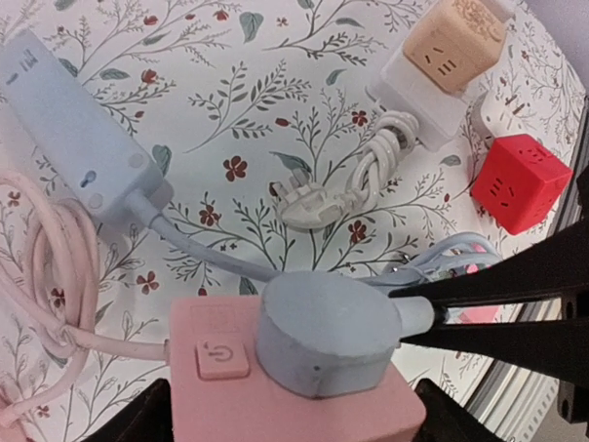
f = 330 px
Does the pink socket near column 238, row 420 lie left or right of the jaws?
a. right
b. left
b
